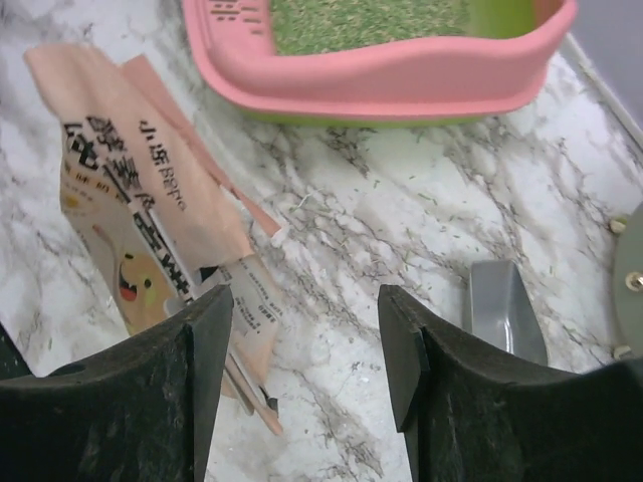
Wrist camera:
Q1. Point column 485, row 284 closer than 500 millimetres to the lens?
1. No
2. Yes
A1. 2

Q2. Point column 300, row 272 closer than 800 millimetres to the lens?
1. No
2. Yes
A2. 2

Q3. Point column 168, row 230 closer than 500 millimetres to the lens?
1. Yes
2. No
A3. 1

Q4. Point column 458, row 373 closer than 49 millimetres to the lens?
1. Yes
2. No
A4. 2

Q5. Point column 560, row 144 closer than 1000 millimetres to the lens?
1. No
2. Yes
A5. 2

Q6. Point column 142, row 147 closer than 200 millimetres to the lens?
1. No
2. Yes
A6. 1

